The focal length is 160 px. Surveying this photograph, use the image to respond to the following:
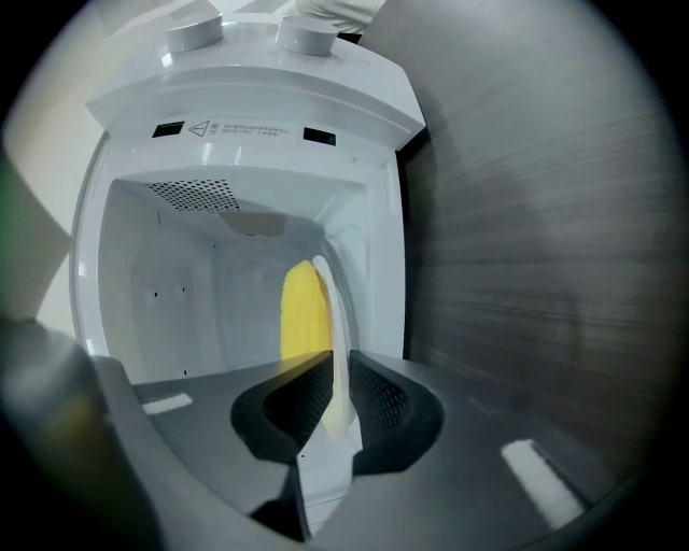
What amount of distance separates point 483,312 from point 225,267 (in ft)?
1.094

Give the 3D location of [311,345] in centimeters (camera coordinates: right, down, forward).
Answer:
(-2.5, 5.6, 11.8)

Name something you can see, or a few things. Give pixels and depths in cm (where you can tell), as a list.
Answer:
- white plate (340, 324)
- corn (304, 312): 12.7 cm

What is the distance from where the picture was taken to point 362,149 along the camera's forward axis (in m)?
0.096

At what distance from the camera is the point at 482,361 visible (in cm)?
7.0

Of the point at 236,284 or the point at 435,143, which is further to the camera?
the point at 236,284

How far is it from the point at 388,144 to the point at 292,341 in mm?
174

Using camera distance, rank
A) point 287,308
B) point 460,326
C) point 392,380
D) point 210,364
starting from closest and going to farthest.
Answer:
point 392,380 < point 460,326 < point 287,308 < point 210,364

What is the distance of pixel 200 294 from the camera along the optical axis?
21.0 cm

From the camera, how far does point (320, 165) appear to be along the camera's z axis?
0.289ft

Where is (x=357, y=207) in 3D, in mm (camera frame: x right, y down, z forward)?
(10, -48, 112)

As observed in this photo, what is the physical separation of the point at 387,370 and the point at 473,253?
0.081 meters

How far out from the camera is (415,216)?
120 millimetres

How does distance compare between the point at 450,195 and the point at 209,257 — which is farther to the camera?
the point at 209,257

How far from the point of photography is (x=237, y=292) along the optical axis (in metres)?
0.256

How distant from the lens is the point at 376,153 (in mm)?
99

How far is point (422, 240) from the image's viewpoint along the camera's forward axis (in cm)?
11.4

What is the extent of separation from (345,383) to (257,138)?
16.7 centimetres
